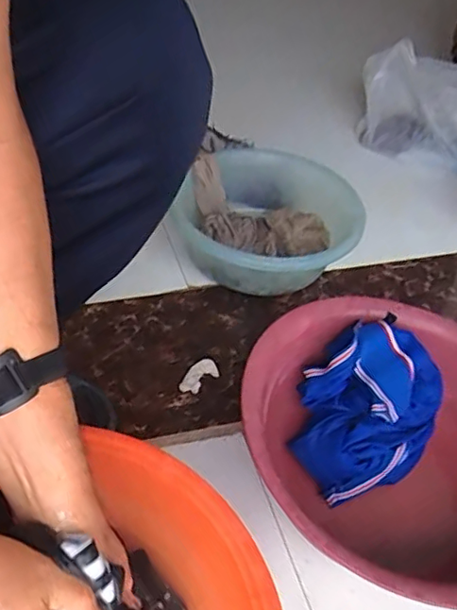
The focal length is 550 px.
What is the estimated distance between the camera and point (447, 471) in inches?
30.51

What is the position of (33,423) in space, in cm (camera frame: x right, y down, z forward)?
(-12.9, 7.8, 34.7)

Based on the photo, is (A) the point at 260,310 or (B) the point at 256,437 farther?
(A) the point at 260,310

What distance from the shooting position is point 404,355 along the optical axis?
0.691 m

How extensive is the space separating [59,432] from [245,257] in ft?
1.658

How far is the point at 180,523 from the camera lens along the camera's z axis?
513 millimetres

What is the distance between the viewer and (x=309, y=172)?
1011mm

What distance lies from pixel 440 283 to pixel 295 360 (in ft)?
1.271

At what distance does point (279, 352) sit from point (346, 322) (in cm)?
11.3

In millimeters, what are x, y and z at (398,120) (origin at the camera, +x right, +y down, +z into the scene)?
(350, -377, 1234)

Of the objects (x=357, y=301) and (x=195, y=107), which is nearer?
(x=195, y=107)

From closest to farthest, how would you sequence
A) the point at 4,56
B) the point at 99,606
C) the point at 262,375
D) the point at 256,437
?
1. the point at 4,56
2. the point at 99,606
3. the point at 256,437
4. the point at 262,375

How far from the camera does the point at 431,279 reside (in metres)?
0.972

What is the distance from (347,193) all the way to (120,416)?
0.531m

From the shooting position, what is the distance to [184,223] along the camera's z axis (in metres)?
0.847

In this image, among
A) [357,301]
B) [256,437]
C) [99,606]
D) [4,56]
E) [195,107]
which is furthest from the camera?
[357,301]

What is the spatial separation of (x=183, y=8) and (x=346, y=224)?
1.877 feet

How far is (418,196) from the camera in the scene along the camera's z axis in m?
1.158

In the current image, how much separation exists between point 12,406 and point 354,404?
1.490ft

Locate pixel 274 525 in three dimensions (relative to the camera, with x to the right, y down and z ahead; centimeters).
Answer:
(5.5, 26.3, 63.5)

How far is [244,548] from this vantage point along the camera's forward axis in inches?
18.28

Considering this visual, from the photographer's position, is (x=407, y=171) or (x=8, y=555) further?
(x=407, y=171)

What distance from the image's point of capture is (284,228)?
0.939 metres
